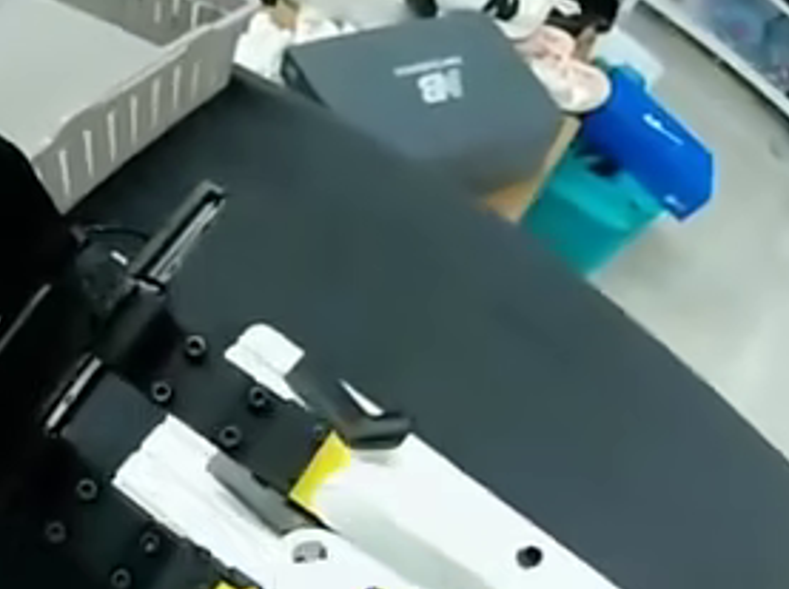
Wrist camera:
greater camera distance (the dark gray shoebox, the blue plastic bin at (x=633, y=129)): the blue plastic bin
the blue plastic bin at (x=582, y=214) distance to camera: 1.103 metres
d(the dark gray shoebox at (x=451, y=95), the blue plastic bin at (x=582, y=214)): 0.585 metres
